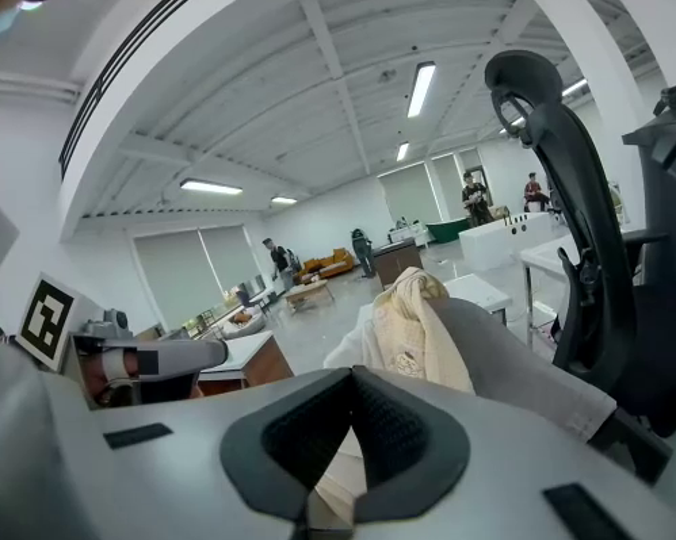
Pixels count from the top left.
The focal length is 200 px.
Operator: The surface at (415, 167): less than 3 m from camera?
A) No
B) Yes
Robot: A
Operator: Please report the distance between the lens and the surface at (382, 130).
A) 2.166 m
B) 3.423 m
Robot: B
